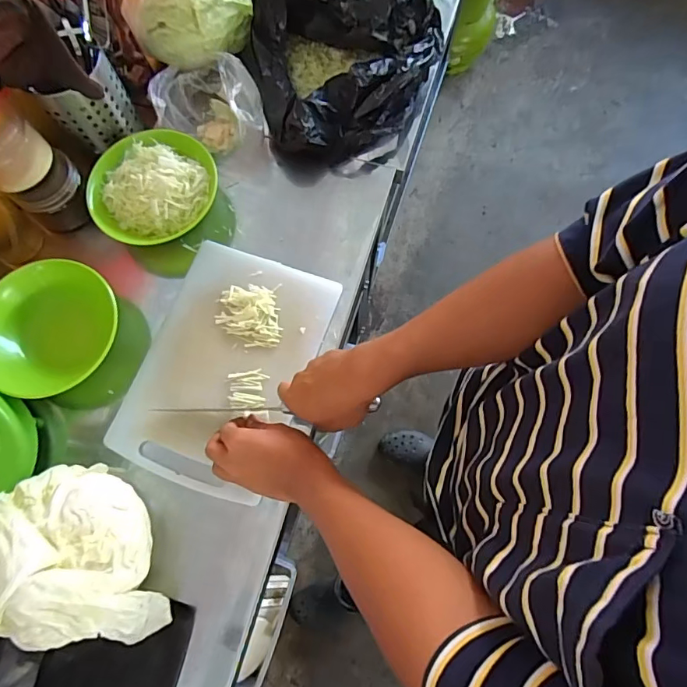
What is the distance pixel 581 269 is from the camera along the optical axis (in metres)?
0.369

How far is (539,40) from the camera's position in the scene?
1694 millimetres

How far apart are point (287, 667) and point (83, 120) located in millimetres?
1250

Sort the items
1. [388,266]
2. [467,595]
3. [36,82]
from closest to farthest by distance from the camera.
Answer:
1. [467,595]
2. [36,82]
3. [388,266]

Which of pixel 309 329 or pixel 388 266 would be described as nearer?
pixel 309 329

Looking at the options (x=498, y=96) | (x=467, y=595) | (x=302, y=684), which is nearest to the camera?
(x=467, y=595)

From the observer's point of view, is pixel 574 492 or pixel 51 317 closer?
pixel 574 492

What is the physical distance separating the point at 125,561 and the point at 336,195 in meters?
0.533

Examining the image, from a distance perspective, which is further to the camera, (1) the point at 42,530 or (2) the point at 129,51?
(2) the point at 129,51

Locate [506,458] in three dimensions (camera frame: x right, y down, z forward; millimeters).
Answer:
(122, 86, 360)

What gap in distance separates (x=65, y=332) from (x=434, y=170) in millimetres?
1288

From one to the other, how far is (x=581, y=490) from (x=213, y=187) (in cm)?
55.3

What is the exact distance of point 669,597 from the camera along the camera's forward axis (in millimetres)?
187

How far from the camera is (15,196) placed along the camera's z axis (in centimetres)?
58.8

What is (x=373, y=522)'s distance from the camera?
0.398 meters

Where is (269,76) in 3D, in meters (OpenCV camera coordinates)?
(-0.102, -0.370, 0.640)

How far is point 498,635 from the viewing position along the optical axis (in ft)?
0.954

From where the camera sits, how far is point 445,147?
156.8cm

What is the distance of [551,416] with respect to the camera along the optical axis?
325mm

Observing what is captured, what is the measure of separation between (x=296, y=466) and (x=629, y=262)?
1.085 feet

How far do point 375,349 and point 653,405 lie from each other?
0.787ft

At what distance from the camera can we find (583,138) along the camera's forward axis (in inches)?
63.02

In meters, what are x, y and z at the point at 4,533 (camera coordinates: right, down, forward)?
(-0.330, 0.185, 0.453)
